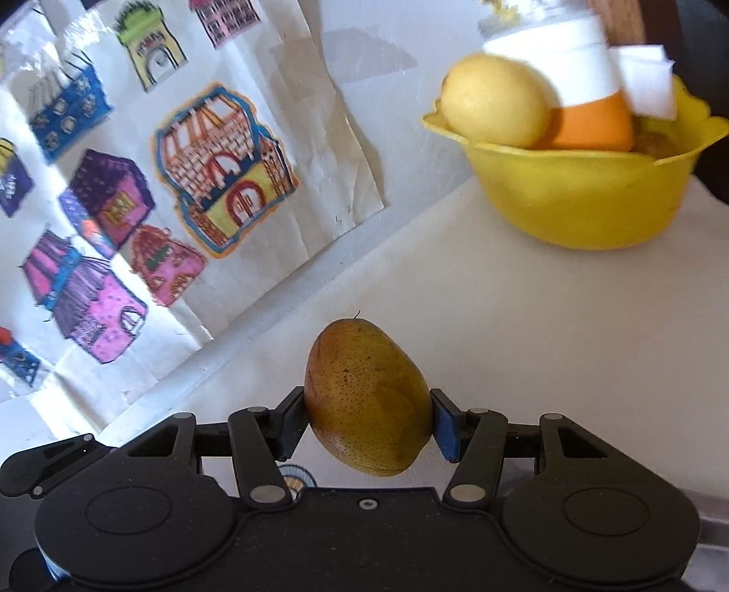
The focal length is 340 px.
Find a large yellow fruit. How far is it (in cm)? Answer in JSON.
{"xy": [365, 393], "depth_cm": 10.9}
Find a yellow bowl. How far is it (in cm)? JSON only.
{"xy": [593, 200], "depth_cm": 14.8}
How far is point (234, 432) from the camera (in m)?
0.078
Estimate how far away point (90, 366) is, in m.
0.203
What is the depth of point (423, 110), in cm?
24.5
